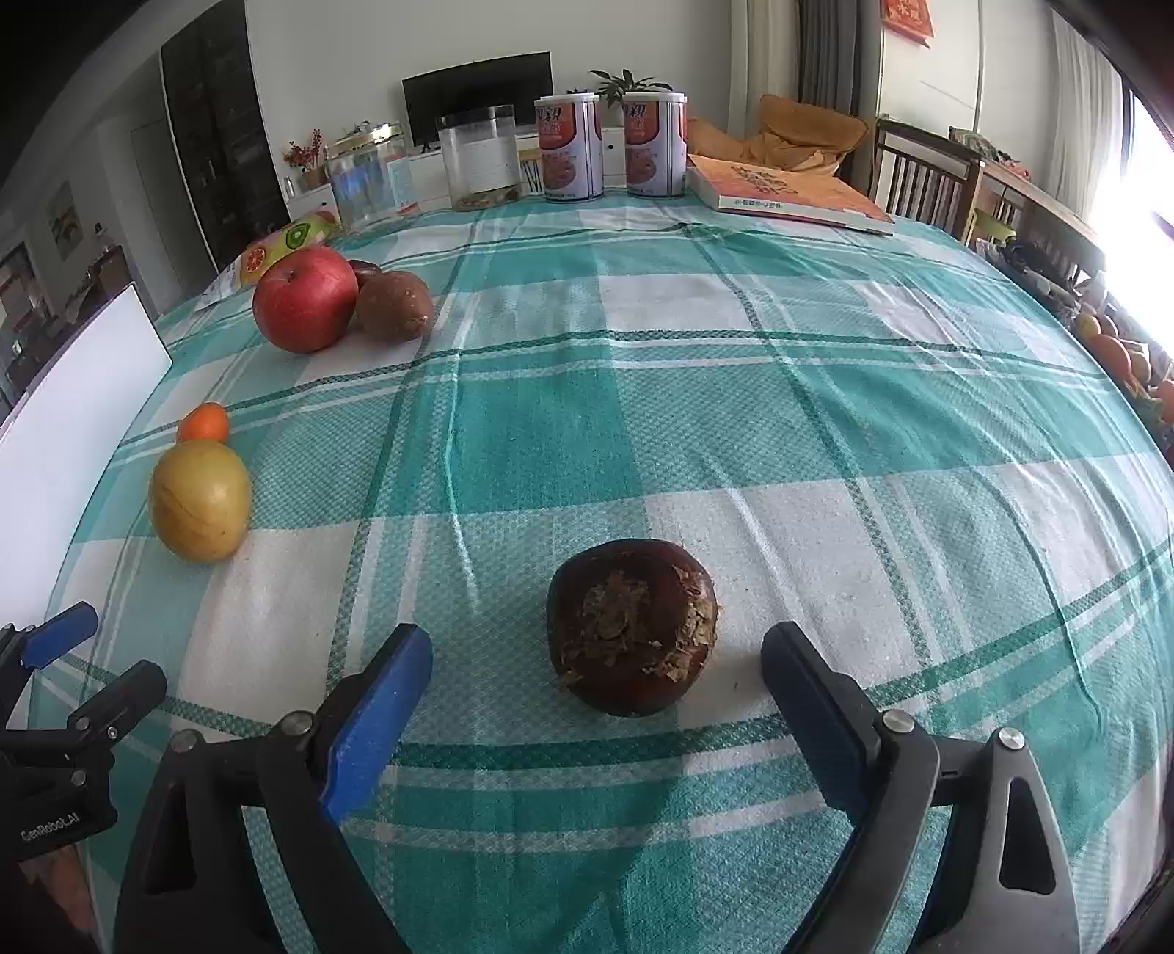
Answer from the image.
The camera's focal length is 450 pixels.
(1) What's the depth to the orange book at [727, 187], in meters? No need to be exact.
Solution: 0.34 m
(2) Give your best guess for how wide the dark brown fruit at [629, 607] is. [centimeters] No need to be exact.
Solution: 4 cm
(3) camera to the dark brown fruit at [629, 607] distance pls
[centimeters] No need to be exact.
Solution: 10 cm
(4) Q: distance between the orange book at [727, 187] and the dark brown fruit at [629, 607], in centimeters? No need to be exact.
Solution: 42 cm
